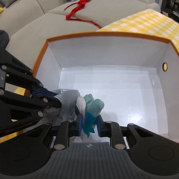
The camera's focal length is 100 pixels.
What is the distance between the camera and the cloth at pixel (68, 102)?
Answer:
6.6 in.
How far is the box at pixel (105, 52) from me, looking through this camera?
Answer:
9.3 in.
For the toy at pixel (94, 104) and pixel (117, 51), whose distance to the camera is larger?
Answer:
Pixel (117, 51).
